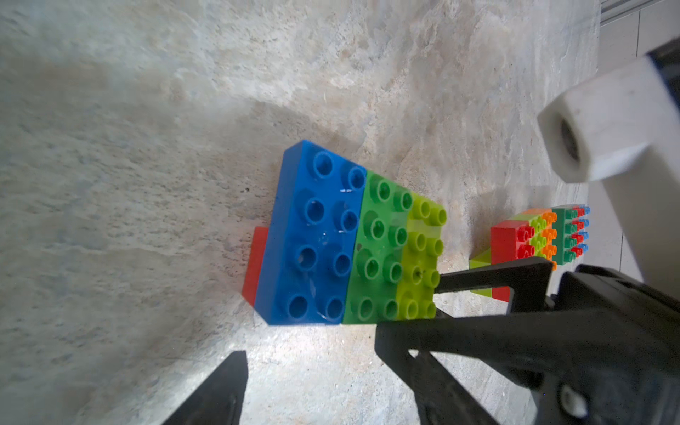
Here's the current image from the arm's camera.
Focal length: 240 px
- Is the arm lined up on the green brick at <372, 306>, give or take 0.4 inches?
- Nope
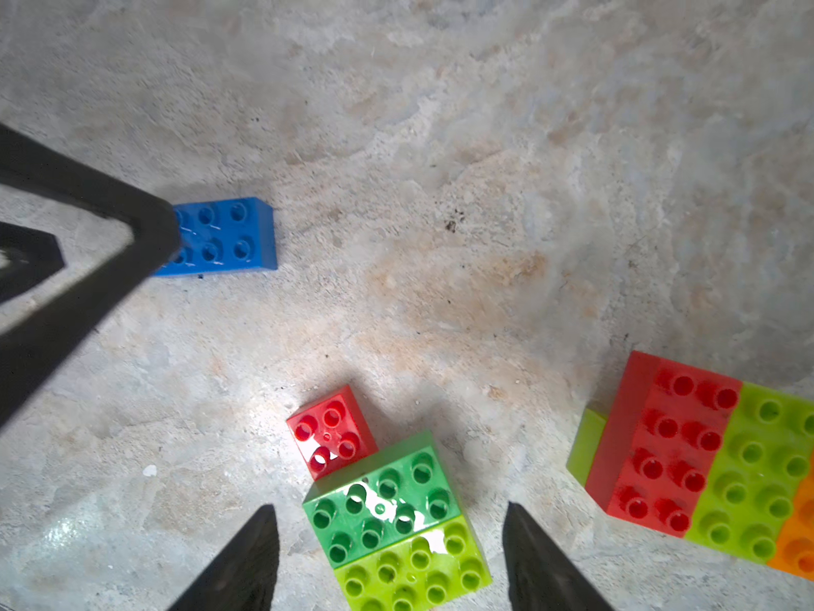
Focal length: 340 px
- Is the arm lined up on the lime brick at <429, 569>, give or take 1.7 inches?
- Nope
